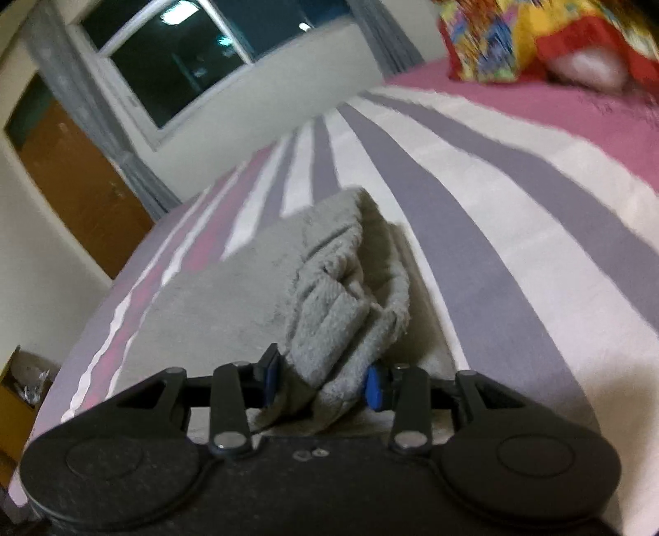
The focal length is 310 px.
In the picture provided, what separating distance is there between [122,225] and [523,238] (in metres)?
2.672

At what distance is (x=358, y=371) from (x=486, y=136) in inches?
13.30

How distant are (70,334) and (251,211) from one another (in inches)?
93.97

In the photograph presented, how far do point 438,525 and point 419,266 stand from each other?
200 mm

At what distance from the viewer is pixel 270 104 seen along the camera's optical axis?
1.744 metres

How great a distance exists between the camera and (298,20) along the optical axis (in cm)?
144.9

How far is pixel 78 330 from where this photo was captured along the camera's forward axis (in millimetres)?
1918

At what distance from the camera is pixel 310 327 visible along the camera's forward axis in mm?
126

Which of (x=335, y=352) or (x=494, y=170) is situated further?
(x=494, y=170)

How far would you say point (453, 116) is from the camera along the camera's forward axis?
0.404 m

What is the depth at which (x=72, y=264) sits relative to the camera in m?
2.073

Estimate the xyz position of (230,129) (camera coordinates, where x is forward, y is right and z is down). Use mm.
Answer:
(1813, -632, -1028)

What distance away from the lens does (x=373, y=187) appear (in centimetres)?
34.7

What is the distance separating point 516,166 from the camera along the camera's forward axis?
23.3cm

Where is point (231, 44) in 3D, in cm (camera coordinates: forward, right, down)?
(151.4, -61.6, -157.8)

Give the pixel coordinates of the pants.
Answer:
(342,297)

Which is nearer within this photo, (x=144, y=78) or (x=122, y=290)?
(x=122, y=290)

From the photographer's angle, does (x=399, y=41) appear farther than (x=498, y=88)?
Yes
